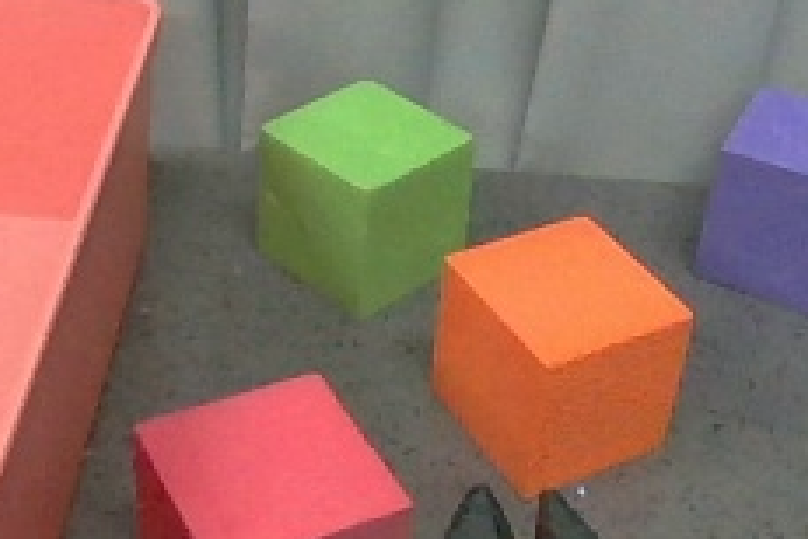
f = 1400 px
Grasp planning: width of the block @ <557, 362> in cm? Roughly is fine. Answer: 9 cm
For this image, determine the depth of the block @ <557, 362>. Use cm. Roughly is fine. Answer: 43 cm
